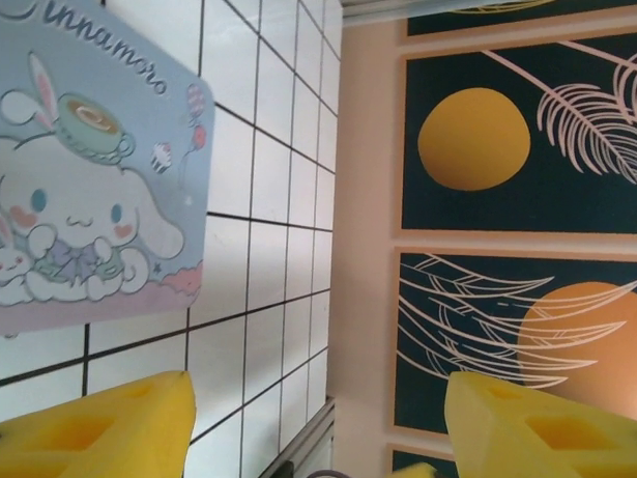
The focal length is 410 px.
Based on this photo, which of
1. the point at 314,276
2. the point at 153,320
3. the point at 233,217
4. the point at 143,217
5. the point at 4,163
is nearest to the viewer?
the point at 4,163

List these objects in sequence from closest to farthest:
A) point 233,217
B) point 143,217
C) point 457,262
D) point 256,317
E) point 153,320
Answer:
point 143,217
point 153,320
point 233,217
point 256,317
point 457,262

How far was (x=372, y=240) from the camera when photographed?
747mm

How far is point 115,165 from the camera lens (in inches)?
6.82

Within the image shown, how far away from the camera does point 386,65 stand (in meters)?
0.750

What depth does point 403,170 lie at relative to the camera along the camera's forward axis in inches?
28.92

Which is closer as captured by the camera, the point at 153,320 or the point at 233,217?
the point at 153,320

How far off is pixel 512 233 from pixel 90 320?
0.655 meters

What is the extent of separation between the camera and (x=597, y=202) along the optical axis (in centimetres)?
63.3

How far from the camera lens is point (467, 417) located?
8.2cm

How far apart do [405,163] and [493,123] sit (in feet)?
0.515

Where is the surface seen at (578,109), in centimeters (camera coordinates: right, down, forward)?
(41.1, -20.5, 64.7)

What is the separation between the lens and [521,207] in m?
0.670

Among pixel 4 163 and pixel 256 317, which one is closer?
pixel 4 163

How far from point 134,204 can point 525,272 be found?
2.103 ft

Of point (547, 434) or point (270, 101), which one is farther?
point (270, 101)

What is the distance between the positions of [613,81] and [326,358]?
633mm

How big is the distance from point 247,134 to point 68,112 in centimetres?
28.2

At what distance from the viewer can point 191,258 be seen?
0.225 meters

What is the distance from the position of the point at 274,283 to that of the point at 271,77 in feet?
0.797

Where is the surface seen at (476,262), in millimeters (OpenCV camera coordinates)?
(266, 40, 689)

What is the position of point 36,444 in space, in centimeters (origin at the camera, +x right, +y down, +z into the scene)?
(-4.4, 3.2, 6.3)

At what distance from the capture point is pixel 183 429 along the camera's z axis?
0.290ft
